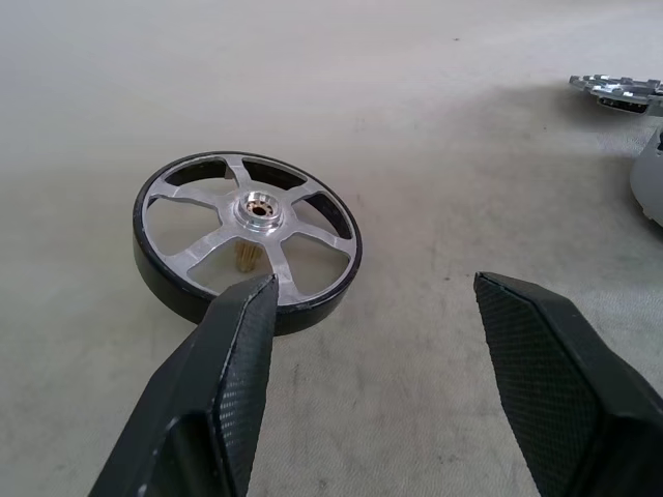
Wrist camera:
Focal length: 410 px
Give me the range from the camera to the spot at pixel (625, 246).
18.0 cm.
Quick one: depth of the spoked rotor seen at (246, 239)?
13.7 cm.
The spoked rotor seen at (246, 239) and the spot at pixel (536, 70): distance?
27.6 cm.
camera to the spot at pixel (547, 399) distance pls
6.8 cm.
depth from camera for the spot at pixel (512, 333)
8.3 cm.
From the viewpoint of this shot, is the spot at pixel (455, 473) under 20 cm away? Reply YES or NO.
YES.
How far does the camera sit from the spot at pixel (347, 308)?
15.4 cm.
